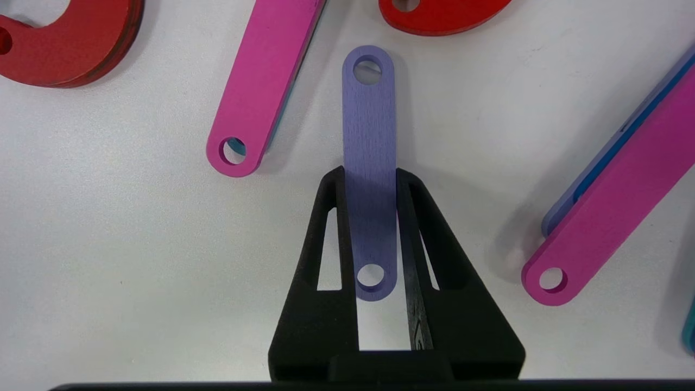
[request] depth of the purple strip at <370, 136>
In cm, please. A rough figure will do. Reply in plain English.
[reply] Roughly 12 cm.
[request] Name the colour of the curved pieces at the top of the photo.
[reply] The curved pieces are red.
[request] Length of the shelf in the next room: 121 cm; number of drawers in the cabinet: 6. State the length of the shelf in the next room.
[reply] 121 cm
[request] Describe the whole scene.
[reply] A black gripper has its two fingers on either side of a purple strip with a hole near each end. Pink strips lie at a slant to the left and right over other coloured pieces, and red curved pieces sit near the top. Everything rests on a whitish surface.
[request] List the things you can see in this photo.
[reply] There are flat strips with holes near their ends, some curved pieces, a black gripper and a pale surface.
